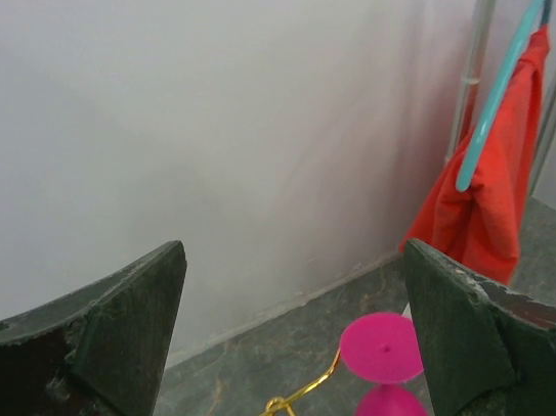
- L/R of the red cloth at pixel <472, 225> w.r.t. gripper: right
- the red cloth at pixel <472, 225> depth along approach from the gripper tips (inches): 7
